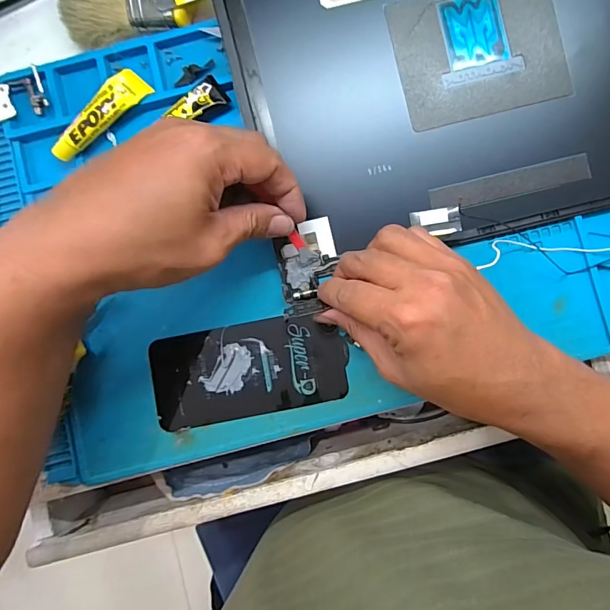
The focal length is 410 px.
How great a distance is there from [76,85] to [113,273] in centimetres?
22.4

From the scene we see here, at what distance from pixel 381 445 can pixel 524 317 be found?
0.517ft

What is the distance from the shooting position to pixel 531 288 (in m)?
0.28

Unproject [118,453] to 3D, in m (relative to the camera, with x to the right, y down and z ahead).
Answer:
(-0.132, 0.105, 0.344)

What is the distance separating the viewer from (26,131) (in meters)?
0.34

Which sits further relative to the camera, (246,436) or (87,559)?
(87,559)

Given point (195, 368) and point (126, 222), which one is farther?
point (195, 368)

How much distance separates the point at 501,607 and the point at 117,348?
0.981ft

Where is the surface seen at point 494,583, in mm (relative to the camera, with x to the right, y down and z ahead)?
(108, 153, 230)

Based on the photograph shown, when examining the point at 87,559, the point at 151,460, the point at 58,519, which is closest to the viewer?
the point at 151,460

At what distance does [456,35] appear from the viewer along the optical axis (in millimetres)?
262

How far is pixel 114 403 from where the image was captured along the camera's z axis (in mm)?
342

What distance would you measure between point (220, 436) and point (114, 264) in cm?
17.0

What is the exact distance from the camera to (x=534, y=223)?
0.27 m

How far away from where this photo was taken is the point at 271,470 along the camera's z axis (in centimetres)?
36.8

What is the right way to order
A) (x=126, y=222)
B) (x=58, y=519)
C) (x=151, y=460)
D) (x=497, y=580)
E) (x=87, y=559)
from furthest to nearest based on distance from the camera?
(x=87, y=559) > (x=58, y=519) > (x=151, y=460) > (x=497, y=580) > (x=126, y=222)

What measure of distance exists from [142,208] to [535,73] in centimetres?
27.6

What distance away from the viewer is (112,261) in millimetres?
205

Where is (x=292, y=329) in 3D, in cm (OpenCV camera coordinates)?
(-0.6, 1.6, 31.3)

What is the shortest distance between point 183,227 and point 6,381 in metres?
0.11

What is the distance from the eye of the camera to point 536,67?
9.98 inches

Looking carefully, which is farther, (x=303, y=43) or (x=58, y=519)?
(x=58, y=519)

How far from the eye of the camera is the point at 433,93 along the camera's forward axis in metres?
0.27
